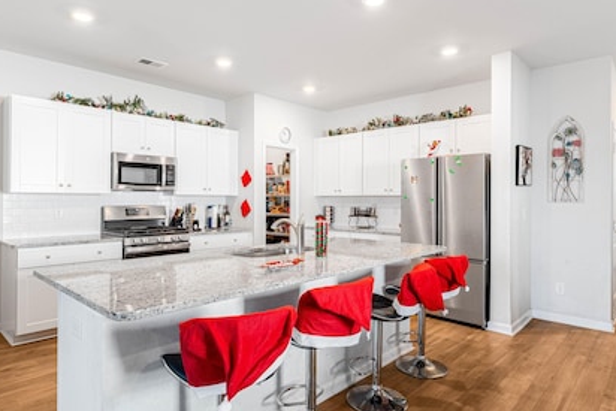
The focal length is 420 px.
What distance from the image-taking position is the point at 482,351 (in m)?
3.66

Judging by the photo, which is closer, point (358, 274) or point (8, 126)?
point (358, 274)

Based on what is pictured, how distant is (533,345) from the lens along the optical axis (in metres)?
3.82

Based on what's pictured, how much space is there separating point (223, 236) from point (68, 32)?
103 inches

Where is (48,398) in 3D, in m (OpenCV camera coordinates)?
(-1.72, 1.27, 2.66)

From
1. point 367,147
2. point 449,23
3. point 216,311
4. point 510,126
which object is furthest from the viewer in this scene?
point 367,147

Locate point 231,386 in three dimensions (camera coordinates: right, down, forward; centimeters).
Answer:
(-29, 66, 151)

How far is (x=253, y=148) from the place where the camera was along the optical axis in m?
5.48

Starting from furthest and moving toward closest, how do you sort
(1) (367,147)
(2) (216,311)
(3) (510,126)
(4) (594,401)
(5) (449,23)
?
(1) (367,147) → (3) (510,126) → (5) (449,23) → (4) (594,401) → (2) (216,311)

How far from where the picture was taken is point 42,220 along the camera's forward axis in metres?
4.10

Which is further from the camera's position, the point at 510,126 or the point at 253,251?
the point at 510,126

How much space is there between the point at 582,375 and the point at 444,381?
3.55ft

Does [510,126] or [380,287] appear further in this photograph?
[510,126]

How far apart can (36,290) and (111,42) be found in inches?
90.8

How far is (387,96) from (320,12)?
9.10ft

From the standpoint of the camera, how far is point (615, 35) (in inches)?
143

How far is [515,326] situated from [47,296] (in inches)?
174

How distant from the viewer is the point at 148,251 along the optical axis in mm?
4278

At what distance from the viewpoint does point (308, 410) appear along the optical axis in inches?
89.1

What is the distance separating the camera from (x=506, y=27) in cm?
347

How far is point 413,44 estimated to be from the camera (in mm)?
3772

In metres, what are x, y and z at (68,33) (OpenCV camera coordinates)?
(-2.05, -1.47, 3.46)

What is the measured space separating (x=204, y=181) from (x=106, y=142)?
1.28 meters
